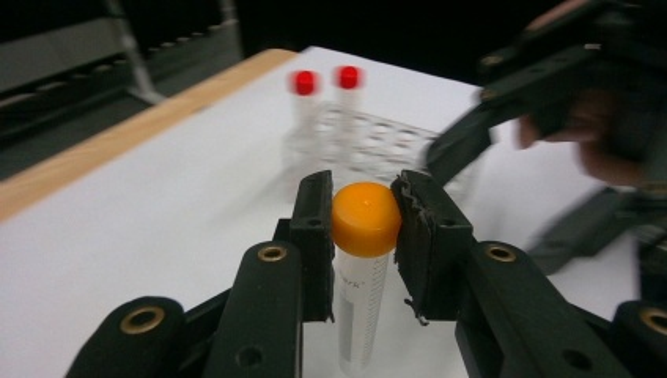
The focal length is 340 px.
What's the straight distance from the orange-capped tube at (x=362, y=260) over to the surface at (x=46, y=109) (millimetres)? 2098 millimetres
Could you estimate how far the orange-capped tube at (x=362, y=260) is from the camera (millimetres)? 96 millimetres
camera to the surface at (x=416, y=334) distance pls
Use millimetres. 242 millimetres
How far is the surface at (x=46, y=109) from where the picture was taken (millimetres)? 1622 millimetres
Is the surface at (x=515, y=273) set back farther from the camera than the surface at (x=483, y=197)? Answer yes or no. no
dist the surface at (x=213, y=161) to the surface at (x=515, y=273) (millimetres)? 365 millimetres
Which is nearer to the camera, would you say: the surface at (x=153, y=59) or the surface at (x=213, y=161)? the surface at (x=213, y=161)
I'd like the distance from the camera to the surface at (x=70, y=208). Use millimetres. 327 millimetres
